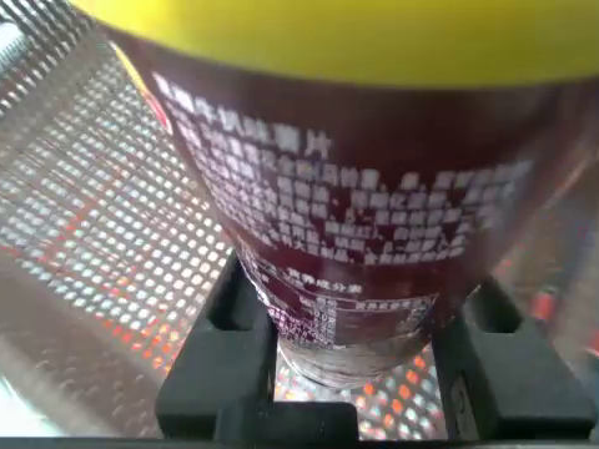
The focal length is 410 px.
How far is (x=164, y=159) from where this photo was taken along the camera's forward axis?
0.370 m

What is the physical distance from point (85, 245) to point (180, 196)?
90 mm

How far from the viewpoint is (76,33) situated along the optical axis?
16.86 inches

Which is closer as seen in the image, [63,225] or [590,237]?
[590,237]

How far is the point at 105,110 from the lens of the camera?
396 millimetres

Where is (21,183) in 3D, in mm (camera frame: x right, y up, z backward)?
(-253, 37, -380)

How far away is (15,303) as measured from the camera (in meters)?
0.315

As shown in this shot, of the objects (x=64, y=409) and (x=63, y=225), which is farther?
(x=63, y=225)

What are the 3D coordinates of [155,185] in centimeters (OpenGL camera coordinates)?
(-12.5, 3.4, -36.1)

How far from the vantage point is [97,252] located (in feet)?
1.137

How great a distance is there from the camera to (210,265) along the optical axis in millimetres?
326

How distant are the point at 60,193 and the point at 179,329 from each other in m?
0.175

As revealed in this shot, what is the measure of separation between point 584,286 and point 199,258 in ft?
0.857

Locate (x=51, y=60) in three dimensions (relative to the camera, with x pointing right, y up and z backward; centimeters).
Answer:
(-24.9, 16.5, -41.8)

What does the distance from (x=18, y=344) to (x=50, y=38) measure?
0.304 m

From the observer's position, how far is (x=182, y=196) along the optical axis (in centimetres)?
35.3

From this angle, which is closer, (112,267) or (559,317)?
(559,317)

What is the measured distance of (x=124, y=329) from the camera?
1.029ft

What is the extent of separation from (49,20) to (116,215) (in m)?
0.220

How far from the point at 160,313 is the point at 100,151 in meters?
0.168

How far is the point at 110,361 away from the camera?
0.964ft
